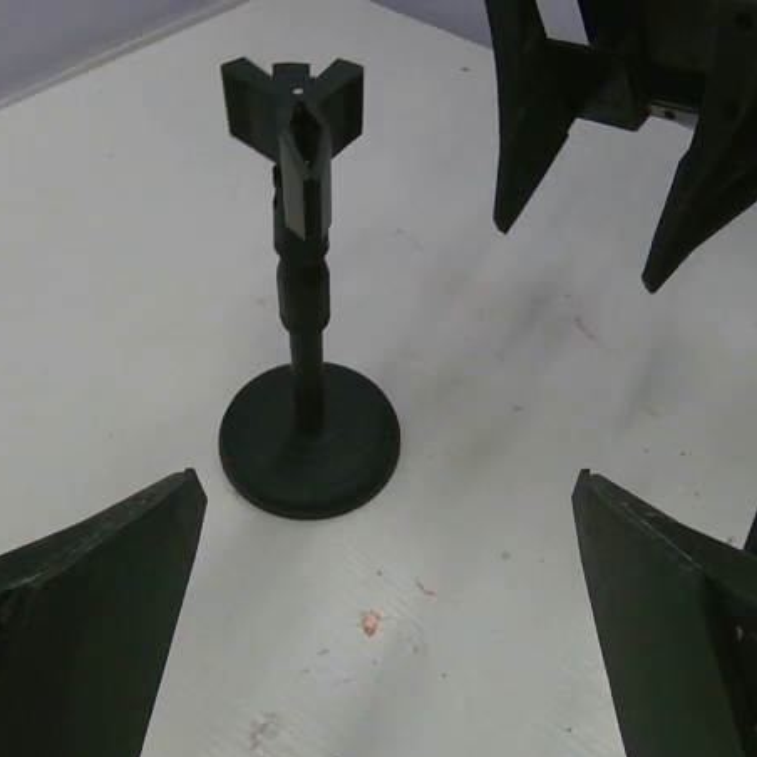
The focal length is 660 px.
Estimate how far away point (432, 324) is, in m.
0.479
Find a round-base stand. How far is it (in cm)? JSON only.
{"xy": [300, 476], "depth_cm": 38.0}
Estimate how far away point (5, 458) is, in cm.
38.1
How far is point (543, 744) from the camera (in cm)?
31.8
